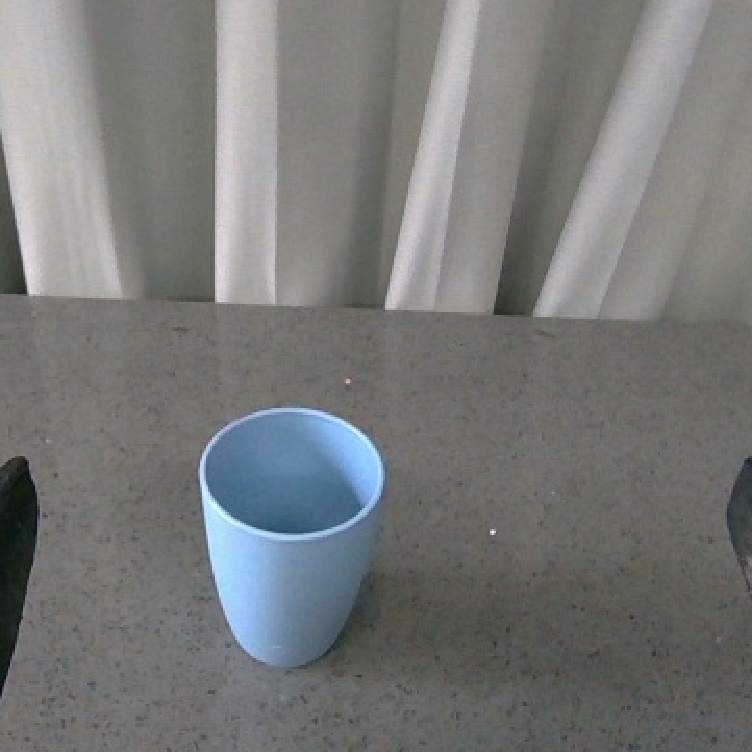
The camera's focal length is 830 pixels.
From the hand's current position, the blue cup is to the left.
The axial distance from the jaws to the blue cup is 23.0 cm.
